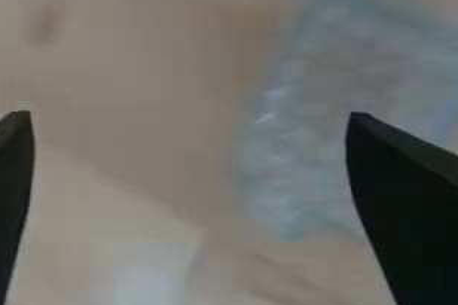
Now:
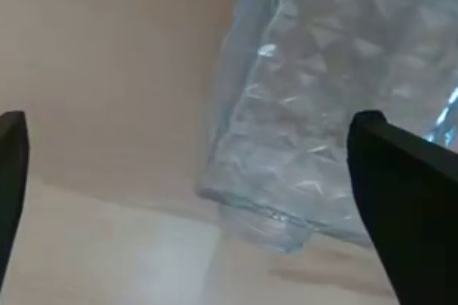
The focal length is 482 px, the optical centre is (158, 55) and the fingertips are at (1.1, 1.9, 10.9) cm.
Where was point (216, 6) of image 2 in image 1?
[252, 39]
